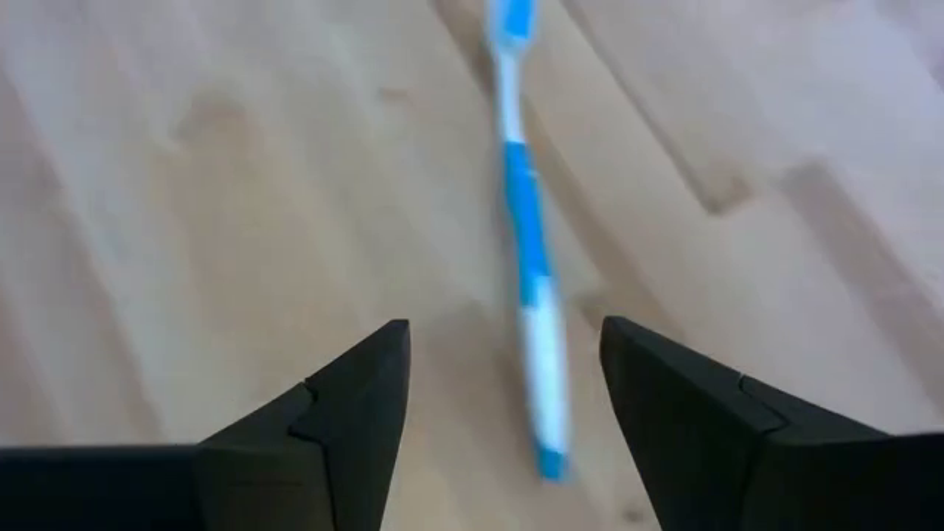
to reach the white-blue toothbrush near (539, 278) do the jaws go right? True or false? true
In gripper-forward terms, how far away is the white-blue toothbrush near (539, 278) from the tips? 2.5 inches
